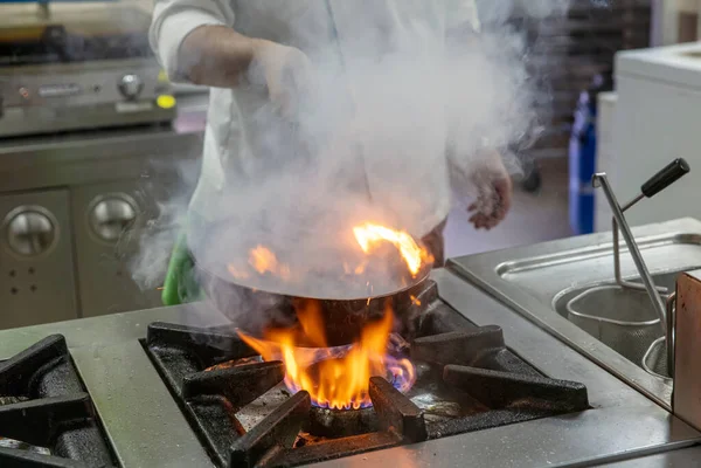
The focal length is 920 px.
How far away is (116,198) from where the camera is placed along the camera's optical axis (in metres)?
2.66

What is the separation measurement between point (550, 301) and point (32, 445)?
0.77 meters

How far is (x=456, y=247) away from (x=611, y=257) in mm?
2807

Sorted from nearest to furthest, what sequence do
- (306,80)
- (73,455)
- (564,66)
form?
(73,455)
(306,80)
(564,66)

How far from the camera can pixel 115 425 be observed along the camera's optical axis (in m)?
1.01

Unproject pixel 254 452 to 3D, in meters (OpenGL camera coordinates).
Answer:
(-0.10, -0.22, -0.92)

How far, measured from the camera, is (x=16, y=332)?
1.29 meters

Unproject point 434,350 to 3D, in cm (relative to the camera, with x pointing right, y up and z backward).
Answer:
(11, -15, -116)

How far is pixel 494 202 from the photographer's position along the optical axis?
178cm

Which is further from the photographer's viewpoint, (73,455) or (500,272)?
(500,272)

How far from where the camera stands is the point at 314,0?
1.71 meters

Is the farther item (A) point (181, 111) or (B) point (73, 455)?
(A) point (181, 111)

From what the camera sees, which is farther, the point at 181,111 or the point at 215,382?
the point at 181,111

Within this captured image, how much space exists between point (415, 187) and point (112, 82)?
47.7 inches

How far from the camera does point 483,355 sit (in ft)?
3.83

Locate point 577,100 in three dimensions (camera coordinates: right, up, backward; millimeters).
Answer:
(1206, 710, -4867)

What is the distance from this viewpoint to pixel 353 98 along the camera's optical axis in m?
1.63

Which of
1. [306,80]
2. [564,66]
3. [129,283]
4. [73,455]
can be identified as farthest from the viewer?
[564,66]

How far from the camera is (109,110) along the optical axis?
268 cm

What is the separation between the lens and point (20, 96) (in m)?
2.60

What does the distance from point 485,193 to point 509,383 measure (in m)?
0.78

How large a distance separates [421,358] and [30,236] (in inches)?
67.7

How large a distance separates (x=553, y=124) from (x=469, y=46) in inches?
129
